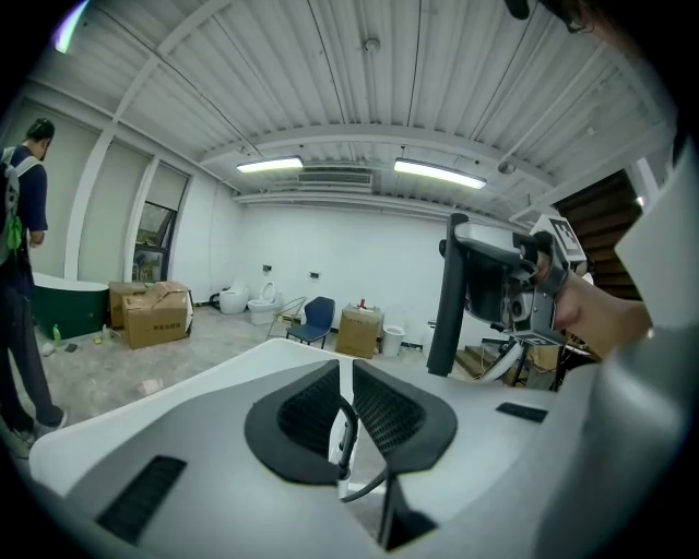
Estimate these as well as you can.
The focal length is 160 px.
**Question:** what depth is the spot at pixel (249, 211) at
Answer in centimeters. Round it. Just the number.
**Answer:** 357

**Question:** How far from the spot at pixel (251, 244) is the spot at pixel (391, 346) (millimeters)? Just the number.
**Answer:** 3644

